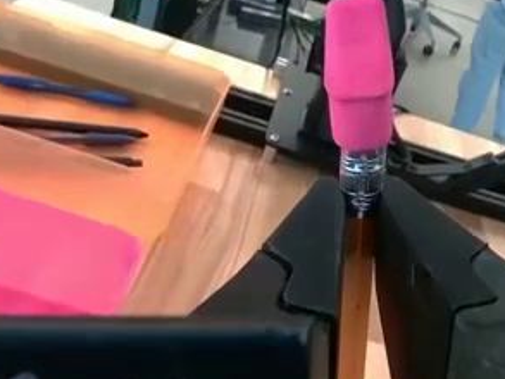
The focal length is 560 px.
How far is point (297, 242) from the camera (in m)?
0.077
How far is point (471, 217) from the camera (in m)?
0.575
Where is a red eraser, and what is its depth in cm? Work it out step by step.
Location: (359, 68)
Opposite edges: (324, 71), (393, 71)
Size in pixels = 393 − 324 = 69 px
Actual size ≈ 1.1 cm
Depth = focal length × actual size / size in pixels = 560 × 1.1 / 69 = 8.9 cm
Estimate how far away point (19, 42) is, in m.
0.553
